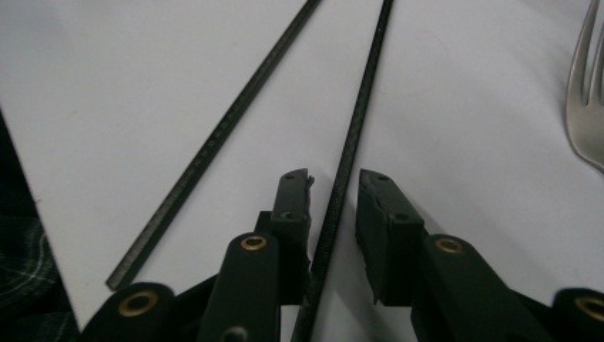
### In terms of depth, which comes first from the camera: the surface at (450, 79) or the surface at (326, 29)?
The surface at (450, 79) is nearer the lens.

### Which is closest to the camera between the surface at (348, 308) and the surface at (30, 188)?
The surface at (348, 308), by the look of it.

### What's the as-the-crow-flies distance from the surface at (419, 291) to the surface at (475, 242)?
Straight line: 5cm.

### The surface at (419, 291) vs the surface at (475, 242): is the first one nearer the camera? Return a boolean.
True

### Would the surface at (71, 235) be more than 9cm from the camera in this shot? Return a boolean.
True

